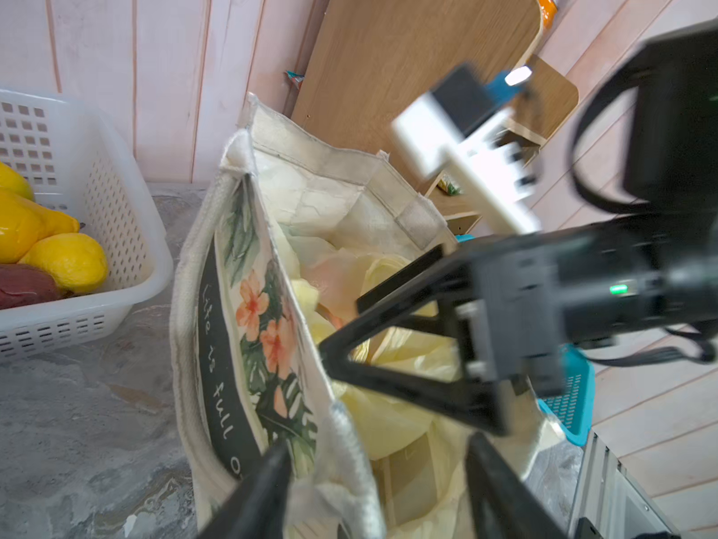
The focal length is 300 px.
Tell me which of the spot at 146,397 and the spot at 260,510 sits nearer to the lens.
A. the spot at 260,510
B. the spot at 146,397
A. the spot at 260,510
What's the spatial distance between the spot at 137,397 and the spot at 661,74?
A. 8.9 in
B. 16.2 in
B. 16.2 in
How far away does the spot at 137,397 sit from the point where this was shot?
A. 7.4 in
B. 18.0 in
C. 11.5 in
C. 11.5 in
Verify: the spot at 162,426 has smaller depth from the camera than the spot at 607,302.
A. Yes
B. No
B. No
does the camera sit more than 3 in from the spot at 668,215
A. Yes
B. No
A. Yes
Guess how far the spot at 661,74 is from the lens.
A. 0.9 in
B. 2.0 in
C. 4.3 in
C. 4.3 in
